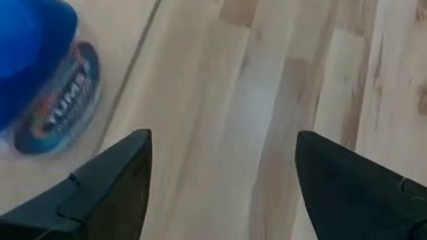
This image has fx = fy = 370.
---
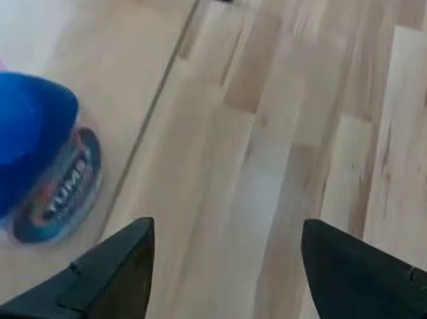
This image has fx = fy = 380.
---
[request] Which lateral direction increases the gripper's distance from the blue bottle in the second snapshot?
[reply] right
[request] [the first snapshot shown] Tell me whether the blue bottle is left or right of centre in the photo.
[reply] left
